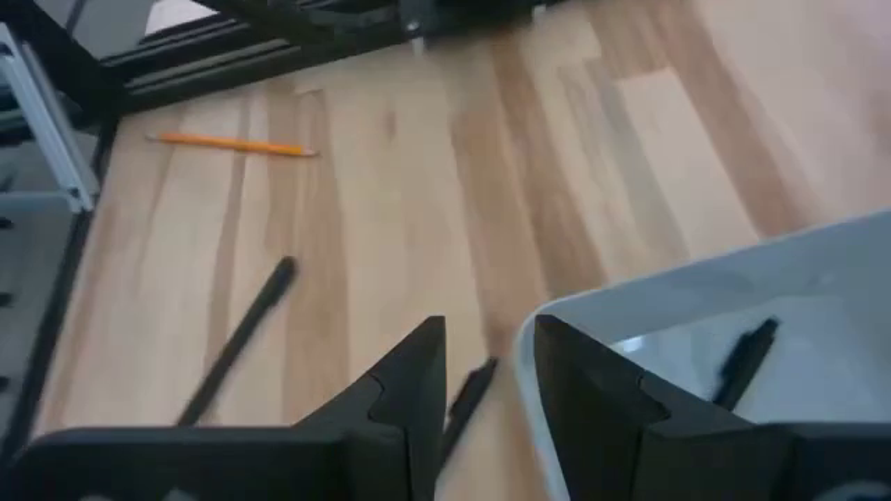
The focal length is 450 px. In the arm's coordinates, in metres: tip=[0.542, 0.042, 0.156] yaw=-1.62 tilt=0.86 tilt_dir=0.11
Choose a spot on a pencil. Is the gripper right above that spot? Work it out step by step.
Pencil: pixel (177, 138)
Going straight down, the gripper lands at: (519, 421)
Gap right in the picture ~ -0.291 m
Gap up in the picture ~ 0.249 m
Picture right, in the arm's axes = (cos(yaw), sin(yaw)) = (cos(-1.62), sin(-1.62)) = (-0.049, -0.999)
Picture up, in the arm's axes = (-sin(yaw), cos(yaw)) = (0.999, -0.049)
Move = gap right * picture right + gap up * picture up = -0.291 * (-0.049, -0.999) + 0.249 * (0.999, -0.049) = (0.263, 0.279) m
Target = tip + move = (0.542, 0.042) + (0.263, 0.279) = (0.805, 0.321) m
Distance to move = sqrt(0.263**2 + 0.279**2) = 0.383 m
Lined up (within 0.02 m)? 0.383 >= 0.02, so no
